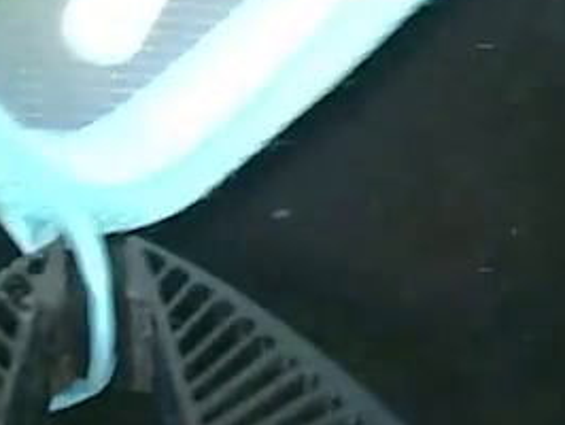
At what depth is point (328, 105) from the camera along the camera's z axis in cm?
15.1

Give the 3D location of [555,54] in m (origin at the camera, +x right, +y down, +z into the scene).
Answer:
(0.044, -0.026, 0.158)

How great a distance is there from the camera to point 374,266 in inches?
6.23

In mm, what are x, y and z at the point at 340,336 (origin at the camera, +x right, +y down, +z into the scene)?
(9, 20, 158)

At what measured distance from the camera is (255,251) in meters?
0.153

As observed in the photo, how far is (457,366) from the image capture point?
0.163 meters

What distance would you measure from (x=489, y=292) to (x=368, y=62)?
4.3 centimetres

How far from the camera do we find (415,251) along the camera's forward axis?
0.523 ft

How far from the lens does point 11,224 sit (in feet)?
0.466

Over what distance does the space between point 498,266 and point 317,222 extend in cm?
3.1

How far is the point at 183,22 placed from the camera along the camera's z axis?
0.143 metres

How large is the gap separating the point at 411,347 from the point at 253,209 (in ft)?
0.115

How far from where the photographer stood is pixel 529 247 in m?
0.163

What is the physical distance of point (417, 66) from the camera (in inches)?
6.04

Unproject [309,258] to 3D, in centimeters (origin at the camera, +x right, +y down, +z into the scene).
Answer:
(0.4, 0.7, 15.6)

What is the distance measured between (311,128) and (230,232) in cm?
2.1
